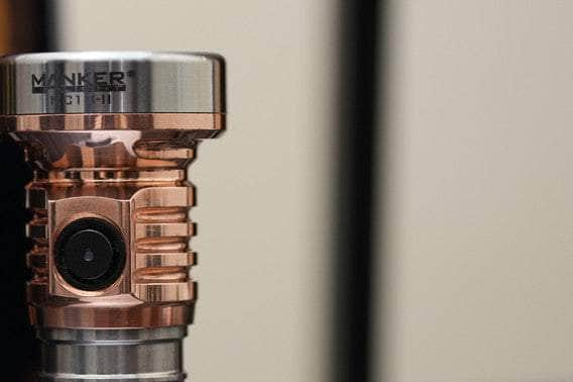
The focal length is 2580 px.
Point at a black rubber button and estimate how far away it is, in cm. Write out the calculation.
Location: (90, 254)
Edges: (88, 218), (92, 289)
Apparent size = √((92 - 88)² + (289 - 218)²) = 71 px
Physical size ≈ 1.3 cm
Depth = focal length · physical size / apparent size = 2580 · 1.3 / 71 = 47.2 cm
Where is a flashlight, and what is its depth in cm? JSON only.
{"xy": [109, 302], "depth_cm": 46.2}
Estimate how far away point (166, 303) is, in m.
0.466
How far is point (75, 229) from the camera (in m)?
0.462
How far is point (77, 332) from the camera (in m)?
0.467
